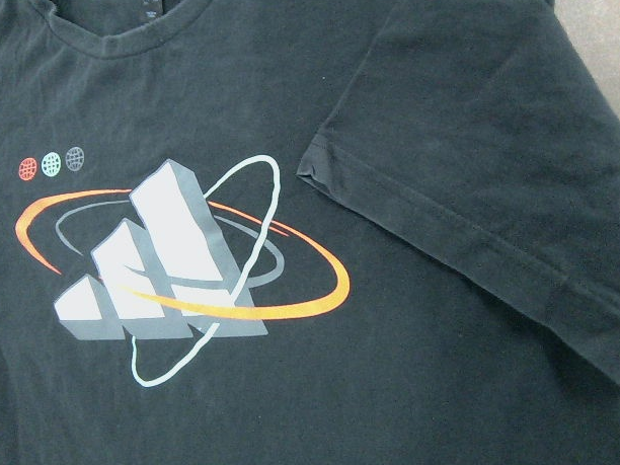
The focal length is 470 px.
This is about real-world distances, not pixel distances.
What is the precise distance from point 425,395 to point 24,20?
1.289ft

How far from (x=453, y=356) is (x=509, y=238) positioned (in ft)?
0.210

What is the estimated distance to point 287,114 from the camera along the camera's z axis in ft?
0.905

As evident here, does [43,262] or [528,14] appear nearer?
[528,14]

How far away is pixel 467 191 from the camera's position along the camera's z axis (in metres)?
0.230

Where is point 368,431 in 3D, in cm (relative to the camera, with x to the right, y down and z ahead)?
(3.0, 10.3, 24.4)

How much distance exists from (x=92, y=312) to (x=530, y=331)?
0.272 meters

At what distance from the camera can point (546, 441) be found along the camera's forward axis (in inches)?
8.44

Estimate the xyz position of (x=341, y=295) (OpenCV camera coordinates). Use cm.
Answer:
(1.7, 3.4, 25.7)

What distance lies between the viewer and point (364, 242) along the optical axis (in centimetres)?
25.4

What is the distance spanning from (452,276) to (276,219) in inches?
4.09

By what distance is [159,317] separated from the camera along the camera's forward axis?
0.990 feet

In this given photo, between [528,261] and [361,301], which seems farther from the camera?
[361,301]

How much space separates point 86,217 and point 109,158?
0.147 feet

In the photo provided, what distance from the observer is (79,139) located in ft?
1.100

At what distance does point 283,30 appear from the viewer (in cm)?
28.0

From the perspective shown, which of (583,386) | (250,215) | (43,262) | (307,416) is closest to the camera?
(583,386)

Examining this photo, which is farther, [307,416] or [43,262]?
[43,262]

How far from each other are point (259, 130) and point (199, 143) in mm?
43

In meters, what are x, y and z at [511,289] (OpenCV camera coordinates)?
(0.094, 0.027, 0.219)

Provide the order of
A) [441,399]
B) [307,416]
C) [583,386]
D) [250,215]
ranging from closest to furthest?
[583,386] → [441,399] → [307,416] → [250,215]

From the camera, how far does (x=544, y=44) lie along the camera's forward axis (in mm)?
217

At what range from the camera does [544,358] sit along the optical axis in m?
0.217
